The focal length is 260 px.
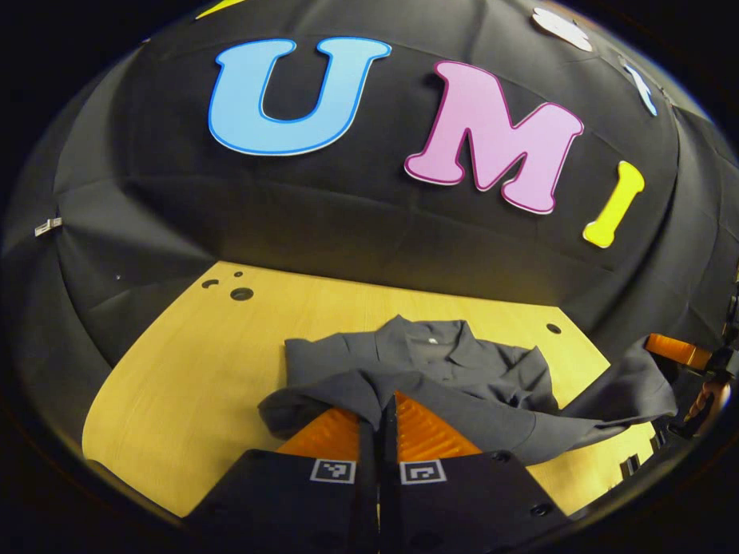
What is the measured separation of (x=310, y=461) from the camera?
0.065 m

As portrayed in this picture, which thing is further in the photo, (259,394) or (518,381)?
(518,381)

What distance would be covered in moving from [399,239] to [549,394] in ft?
1.547

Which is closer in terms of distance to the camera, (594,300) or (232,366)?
(232,366)

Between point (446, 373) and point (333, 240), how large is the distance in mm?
388

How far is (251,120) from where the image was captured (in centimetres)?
34.6

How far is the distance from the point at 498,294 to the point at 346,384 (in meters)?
0.635

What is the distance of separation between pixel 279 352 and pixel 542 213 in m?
0.631

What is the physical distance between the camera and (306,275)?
25.61 inches

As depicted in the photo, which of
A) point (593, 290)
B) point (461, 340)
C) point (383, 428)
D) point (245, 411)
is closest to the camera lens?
point (383, 428)

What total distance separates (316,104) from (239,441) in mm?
594

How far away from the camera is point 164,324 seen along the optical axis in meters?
0.384

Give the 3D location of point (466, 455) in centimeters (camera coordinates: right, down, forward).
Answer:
(3.4, 7.3, 6.6)

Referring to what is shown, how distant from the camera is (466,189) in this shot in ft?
1.486

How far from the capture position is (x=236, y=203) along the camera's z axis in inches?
18.94

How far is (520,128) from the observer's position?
1.163 ft

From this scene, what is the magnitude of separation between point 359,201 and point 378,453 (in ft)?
1.559

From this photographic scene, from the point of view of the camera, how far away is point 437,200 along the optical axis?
0.476 m

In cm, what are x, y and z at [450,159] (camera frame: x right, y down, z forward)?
(14.8, -25.0, 41.3)

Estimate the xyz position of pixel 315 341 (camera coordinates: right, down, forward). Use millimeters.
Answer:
(-96, 129, 435)

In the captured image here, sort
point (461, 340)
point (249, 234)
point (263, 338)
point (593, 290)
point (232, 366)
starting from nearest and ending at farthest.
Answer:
point (232, 366), point (263, 338), point (461, 340), point (249, 234), point (593, 290)

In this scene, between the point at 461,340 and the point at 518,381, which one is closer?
the point at 518,381

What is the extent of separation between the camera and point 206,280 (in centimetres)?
55.1
